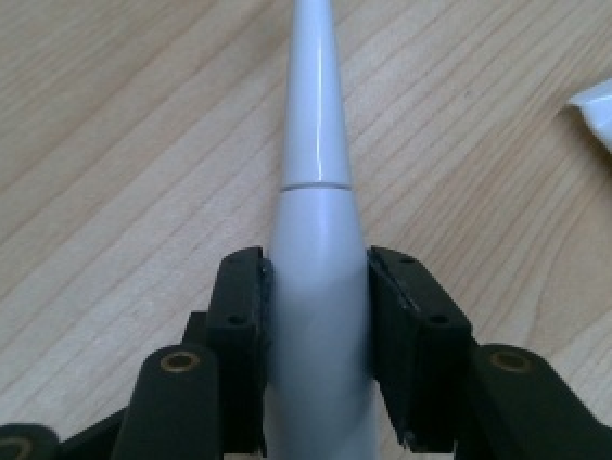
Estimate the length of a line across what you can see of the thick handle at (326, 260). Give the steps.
Actual span ≈ 1.8 cm
Edge pixels: (272, 260), (365, 260)
Apparent span = 365 - 272 = 93 px
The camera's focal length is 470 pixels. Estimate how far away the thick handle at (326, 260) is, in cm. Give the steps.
Depth = focal length × actual span / apparent span = 470 × 1.8 / 93 = 9.1 cm
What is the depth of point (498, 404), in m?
0.060
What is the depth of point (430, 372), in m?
0.074
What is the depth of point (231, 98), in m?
0.131
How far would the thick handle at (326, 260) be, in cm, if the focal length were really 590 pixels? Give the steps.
Depth = focal length × actual span / apparent span = 590 × 1.8 / 93 = 11.4 cm
